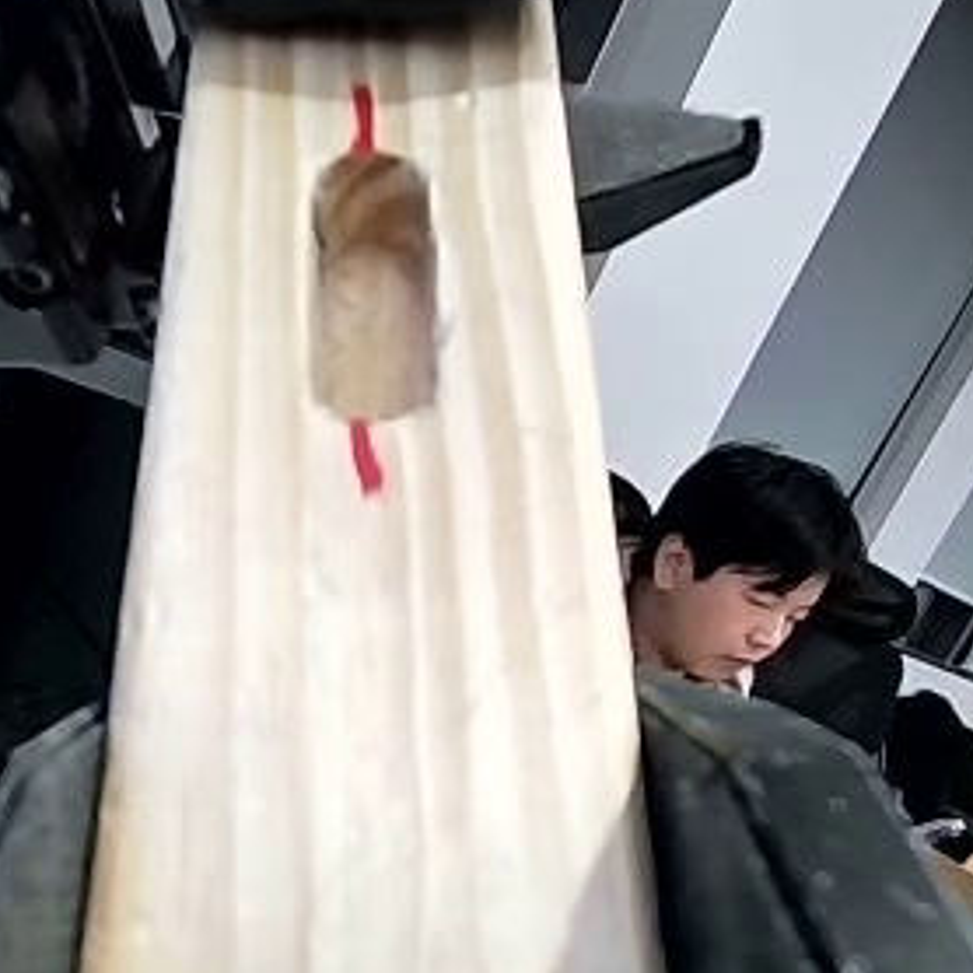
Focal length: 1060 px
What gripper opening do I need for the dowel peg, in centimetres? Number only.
1.1
